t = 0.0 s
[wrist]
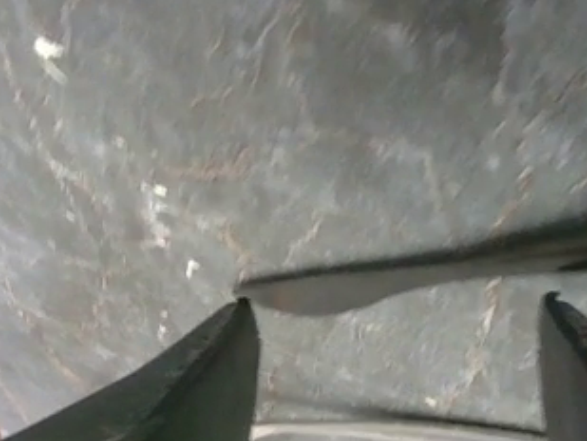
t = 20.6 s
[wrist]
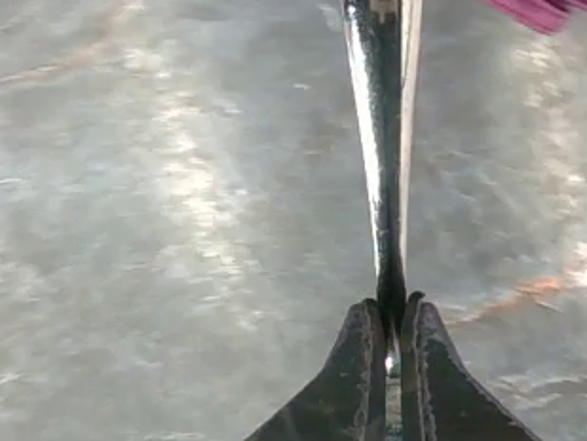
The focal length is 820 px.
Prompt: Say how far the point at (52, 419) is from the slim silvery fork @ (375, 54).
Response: 195 mm

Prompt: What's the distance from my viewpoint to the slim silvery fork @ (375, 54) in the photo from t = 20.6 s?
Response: 123 mm

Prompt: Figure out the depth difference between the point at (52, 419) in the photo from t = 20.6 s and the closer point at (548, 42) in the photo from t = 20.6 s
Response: 75 mm

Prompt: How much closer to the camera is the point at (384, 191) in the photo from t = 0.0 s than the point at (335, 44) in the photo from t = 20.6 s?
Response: 51 mm

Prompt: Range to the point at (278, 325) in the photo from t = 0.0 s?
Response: 232 mm

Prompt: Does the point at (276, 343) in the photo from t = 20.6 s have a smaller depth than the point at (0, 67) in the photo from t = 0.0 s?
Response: nope

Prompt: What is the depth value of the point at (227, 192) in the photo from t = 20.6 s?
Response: 230 mm

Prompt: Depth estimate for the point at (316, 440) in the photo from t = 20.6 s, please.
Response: 85 mm

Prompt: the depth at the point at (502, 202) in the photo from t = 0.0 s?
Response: 141 mm

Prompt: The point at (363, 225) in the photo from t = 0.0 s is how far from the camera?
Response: 170 mm

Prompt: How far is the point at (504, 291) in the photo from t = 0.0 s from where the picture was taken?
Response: 162 mm

